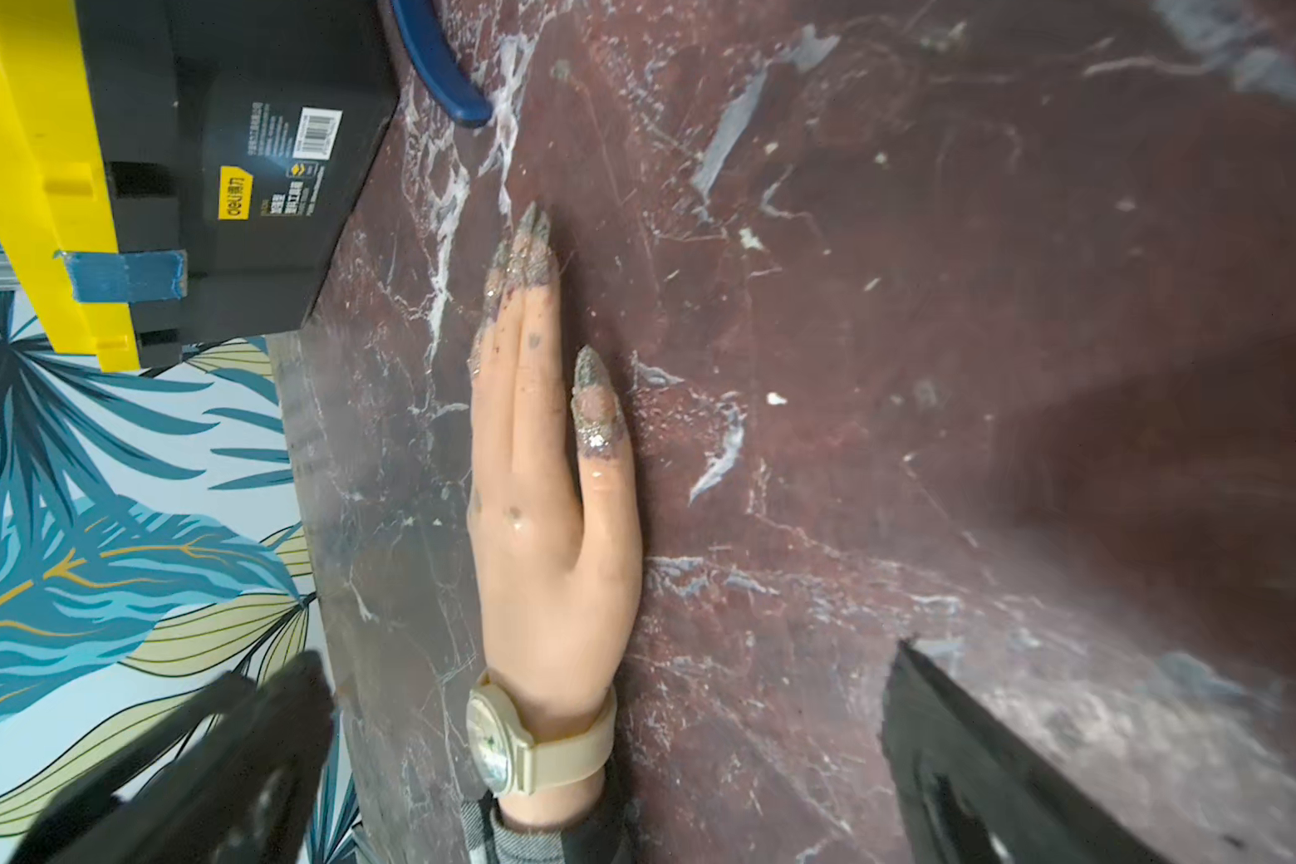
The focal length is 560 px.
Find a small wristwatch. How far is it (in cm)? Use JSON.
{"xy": [524, 763], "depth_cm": 18.7}
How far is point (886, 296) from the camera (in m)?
0.12
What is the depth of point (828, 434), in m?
0.14
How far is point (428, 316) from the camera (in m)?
0.32
